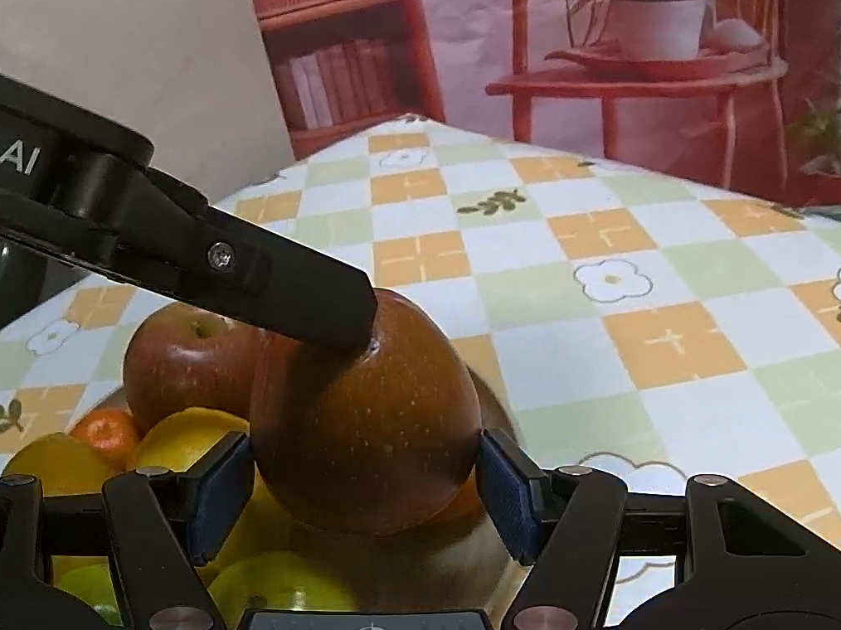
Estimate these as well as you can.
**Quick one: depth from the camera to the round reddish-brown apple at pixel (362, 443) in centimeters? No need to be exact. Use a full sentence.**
From the viewpoint of this photo, the round reddish-brown apple at pixel (362, 443) is 12cm away.

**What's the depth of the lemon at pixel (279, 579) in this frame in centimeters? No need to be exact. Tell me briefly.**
The lemon at pixel (279, 579) is at a depth of 15cm.

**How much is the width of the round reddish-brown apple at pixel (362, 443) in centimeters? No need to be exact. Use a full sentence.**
The breadth of the round reddish-brown apple at pixel (362, 443) is about 5cm.

